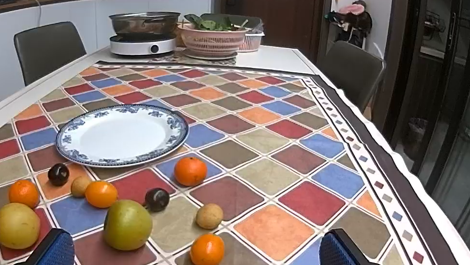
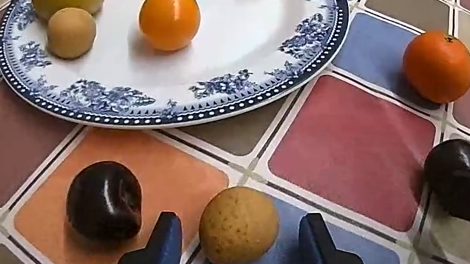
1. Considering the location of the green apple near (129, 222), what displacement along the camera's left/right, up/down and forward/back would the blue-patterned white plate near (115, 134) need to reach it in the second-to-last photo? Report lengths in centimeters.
right: 7.5 cm / down: 8.3 cm / back: 22.9 cm
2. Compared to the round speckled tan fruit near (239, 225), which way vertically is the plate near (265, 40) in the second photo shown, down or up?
up
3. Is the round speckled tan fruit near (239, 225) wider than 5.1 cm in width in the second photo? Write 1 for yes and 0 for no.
0
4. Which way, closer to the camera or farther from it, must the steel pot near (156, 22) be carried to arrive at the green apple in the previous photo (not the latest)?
closer
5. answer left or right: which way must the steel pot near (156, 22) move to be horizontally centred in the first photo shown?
right
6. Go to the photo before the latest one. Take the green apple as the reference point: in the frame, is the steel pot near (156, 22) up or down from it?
up
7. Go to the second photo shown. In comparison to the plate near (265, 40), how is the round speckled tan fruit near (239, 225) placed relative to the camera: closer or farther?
closer
